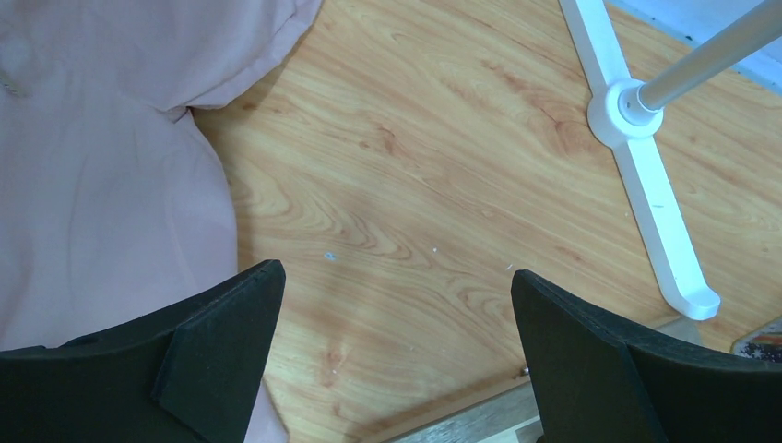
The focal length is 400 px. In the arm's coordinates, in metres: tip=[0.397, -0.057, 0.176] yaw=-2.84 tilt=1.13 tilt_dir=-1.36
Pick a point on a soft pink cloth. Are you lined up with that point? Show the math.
Soft pink cloth: at (118, 225)
Going straight down, the gripper lands at: (359, 300)
Offset right in the picture ≈ -0.145 m
Offset up in the picture ≈ 0.033 m
Picture right, in the arm's axes = (cos(yaw), sin(yaw)) = (cos(-2.84), sin(-2.84)) = (-0.955, -0.297)
Picture up, in the arm's axes = (-sin(yaw), cos(yaw)) = (0.297, -0.955)
Move = offset right × picture right + offset up × picture up = -0.145 × (-0.955, -0.297) + 0.033 × (0.297, -0.955) = (0.148, 0.012) m
New position = tip + move = (0.397, -0.057) + (0.148, 0.012) = (0.545, -0.045) m
Length of the move = √(0.148² + 0.012²) = 0.148 m
Lined up (within 0.02 m)? 0.148 ≥ 0.02, so no
